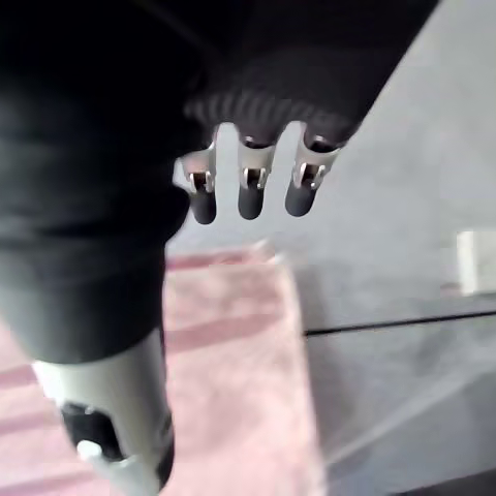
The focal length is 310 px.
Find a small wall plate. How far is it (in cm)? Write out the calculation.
Location: (491, 261)
Opposite edges: (488, 228), (494, 293)
Span in pixels = sqrt((494 - 488)^2 + (293 - 228)^2) = 65 px
Actual span: about 9.7 cm
Distance from the camera = focal length * actual span / span in pixels = 310 * 9.7 / 65 = 46.3 cm
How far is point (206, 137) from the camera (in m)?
0.069
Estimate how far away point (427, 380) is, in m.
0.423
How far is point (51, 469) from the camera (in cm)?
28.4
